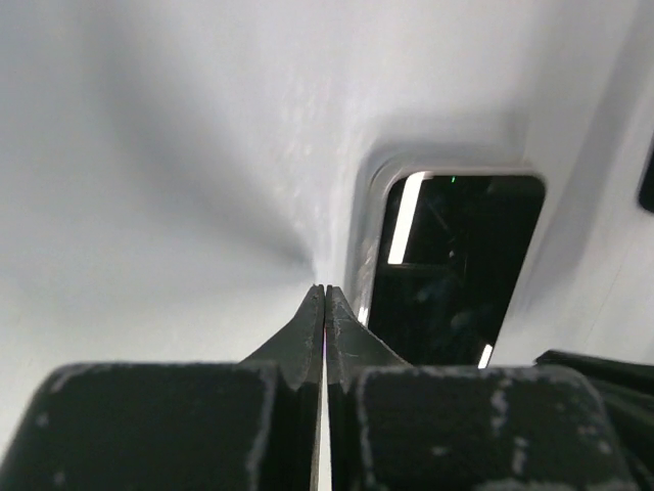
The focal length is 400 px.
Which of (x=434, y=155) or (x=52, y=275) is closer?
(x=52, y=275)

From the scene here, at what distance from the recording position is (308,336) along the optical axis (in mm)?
95

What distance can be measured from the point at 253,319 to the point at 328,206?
0.175ft

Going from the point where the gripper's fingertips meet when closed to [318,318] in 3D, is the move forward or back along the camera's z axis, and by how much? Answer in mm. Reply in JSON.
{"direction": "back", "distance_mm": 42}

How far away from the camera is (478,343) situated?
0.19 metres

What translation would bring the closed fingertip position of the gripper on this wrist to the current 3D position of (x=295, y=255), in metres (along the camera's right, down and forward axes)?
(-0.011, -0.014, 0.000)

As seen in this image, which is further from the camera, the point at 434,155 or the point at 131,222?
the point at 434,155

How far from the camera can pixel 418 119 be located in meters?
0.14

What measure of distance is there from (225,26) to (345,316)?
0.286ft

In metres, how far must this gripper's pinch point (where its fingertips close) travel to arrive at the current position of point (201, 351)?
0.05

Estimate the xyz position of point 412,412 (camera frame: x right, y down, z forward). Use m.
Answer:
(0.007, 0.013, 0.031)

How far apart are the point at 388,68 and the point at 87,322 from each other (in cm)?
13.2

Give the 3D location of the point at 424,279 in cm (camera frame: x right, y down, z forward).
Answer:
(4.0, 1.5, 16.7)

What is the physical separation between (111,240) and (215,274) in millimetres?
35

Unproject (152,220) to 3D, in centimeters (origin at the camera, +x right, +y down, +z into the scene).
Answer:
(-5.6, -0.8, 12.6)

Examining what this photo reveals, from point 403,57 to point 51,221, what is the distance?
0.396ft

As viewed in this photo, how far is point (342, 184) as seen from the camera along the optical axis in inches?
5.64

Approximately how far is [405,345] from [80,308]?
0.428ft

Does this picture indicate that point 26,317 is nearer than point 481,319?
Yes

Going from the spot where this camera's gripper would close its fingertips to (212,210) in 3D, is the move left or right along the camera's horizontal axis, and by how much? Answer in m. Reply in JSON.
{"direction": "left", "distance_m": 0.037}

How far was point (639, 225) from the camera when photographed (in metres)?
0.22

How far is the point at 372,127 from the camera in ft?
0.45

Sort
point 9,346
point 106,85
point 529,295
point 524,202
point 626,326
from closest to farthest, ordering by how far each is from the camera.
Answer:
point 106,85 < point 9,346 < point 524,202 < point 529,295 < point 626,326

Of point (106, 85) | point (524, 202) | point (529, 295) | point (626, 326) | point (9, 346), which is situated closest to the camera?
point (106, 85)

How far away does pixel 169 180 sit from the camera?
4.80 inches

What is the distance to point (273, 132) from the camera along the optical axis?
12.7 centimetres

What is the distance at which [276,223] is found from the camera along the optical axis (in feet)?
0.46
